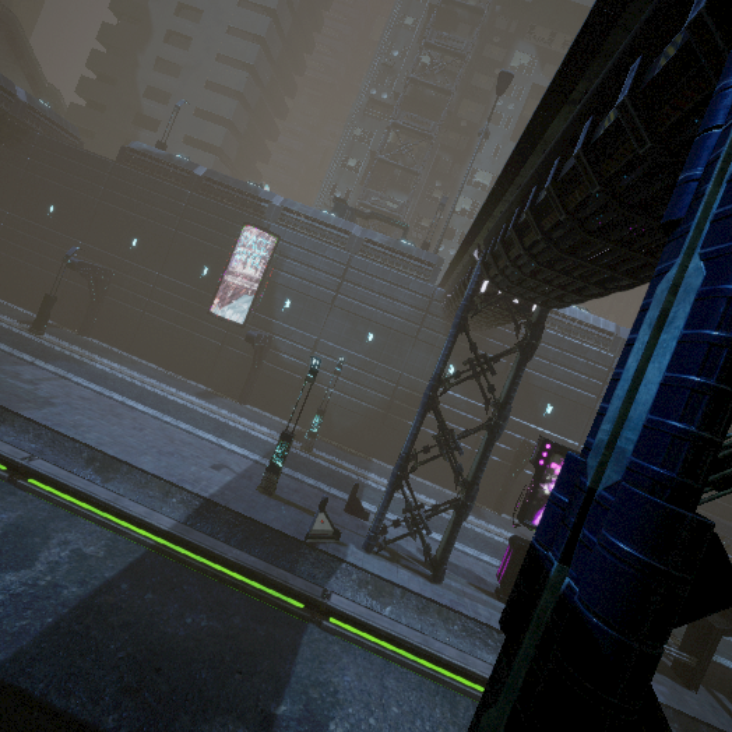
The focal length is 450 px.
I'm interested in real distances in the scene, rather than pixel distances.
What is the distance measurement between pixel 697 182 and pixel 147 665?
39.7 feet

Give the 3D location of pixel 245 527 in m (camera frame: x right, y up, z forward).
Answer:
(-4.00, -5.30, 15.08)

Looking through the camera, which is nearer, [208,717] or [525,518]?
[208,717]

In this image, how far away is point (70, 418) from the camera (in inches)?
670

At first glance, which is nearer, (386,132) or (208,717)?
(208,717)

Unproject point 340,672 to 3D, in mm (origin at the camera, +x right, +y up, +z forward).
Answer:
(-653, -7698, 11686)

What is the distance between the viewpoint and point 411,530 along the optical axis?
15.9 m

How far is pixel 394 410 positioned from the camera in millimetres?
29339

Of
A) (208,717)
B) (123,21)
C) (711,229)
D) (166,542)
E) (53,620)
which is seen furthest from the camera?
(123,21)

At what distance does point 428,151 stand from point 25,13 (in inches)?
3095

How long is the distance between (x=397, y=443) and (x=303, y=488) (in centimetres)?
1103

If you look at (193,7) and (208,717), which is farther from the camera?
(193,7)

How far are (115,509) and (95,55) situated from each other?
52.6 meters

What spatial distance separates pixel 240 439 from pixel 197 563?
972cm

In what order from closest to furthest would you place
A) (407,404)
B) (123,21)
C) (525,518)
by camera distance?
(525,518) → (407,404) → (123,21)

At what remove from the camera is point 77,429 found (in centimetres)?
1634

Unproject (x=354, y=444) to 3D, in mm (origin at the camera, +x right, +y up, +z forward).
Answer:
(-785, -5138, 29804)

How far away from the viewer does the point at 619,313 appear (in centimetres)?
6710

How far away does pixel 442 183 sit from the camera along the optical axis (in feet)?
140

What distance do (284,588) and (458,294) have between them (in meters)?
13.8

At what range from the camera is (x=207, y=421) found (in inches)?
917

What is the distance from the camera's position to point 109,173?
30.6m

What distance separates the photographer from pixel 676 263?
108 inches
